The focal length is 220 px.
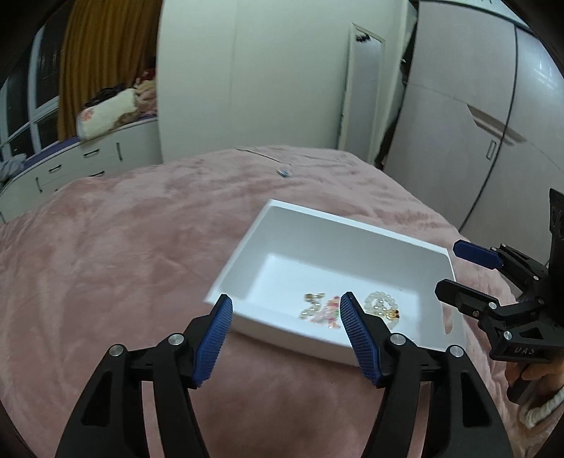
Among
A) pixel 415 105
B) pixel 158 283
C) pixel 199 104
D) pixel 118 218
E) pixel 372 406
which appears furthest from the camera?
pixel 415 105

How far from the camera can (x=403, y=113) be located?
137.4cm

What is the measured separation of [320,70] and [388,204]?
1.140 metres

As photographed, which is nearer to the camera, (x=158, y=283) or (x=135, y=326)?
(x=135, y=326)

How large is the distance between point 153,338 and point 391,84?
6.964 feet

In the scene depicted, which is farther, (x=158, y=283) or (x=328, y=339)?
(x=158, y=283)

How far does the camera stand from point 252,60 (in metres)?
0.847

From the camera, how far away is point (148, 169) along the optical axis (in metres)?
0.551

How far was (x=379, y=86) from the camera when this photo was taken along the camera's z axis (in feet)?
4.200

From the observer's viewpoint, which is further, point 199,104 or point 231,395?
point 199,104

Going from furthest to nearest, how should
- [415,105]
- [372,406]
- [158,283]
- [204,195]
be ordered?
[415,105], [204,195], [158,283], [372,406]

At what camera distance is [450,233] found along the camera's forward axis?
432 millimetres

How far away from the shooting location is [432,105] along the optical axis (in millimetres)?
1097

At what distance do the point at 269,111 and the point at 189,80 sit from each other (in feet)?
1.710

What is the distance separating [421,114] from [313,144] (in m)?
0.949

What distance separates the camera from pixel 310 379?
0.730 feet

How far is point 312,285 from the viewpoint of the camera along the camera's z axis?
330mm

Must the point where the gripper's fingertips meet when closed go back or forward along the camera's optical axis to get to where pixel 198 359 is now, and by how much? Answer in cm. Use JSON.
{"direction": "back", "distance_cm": 6.3}

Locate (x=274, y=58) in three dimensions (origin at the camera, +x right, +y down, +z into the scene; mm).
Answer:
(-56, -1036, 886)

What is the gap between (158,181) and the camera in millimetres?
489

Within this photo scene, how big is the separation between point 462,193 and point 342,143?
0.987m

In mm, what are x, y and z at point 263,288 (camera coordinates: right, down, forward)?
(-31, 68, 319)

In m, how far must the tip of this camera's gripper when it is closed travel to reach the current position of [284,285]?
0.198

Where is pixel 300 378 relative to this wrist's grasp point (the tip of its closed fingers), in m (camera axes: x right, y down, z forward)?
(0.020, 0.128, 0.092)

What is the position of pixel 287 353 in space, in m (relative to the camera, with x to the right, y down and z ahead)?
(0.005, 0.139, 0.246)

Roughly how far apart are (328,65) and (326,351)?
5.039 ft

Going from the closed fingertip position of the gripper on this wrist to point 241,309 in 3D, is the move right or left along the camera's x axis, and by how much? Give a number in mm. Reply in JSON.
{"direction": "left", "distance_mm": 38}
